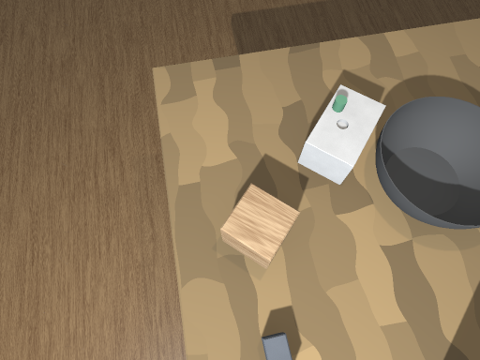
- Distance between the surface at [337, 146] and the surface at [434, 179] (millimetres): 152 mm
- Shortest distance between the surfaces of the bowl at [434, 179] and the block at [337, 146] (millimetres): 9 mm
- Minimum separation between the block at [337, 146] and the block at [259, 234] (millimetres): 81 mm
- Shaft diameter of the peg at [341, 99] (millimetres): 14 mm
